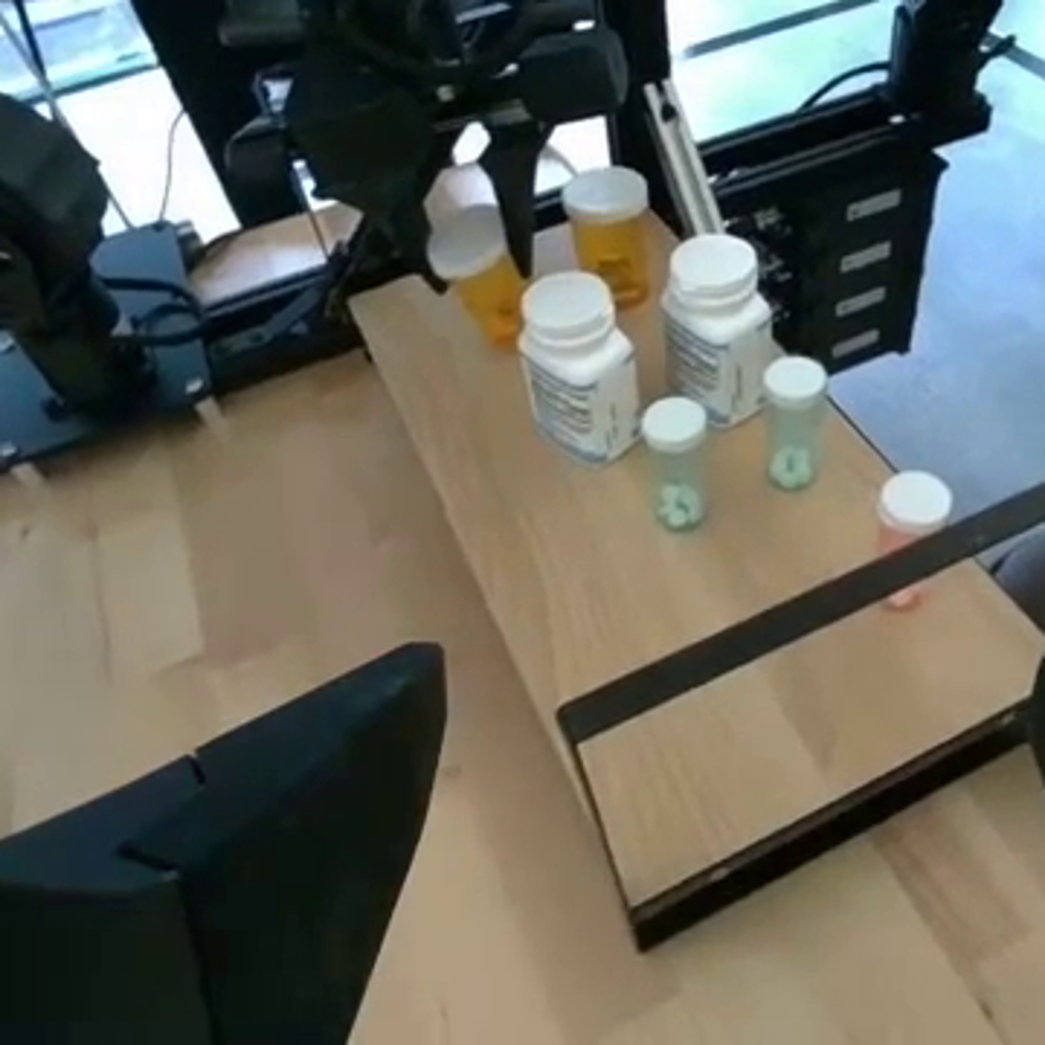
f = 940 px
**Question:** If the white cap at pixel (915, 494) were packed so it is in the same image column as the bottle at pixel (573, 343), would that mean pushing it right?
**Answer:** no

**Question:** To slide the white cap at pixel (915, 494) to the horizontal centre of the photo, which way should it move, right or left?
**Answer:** left

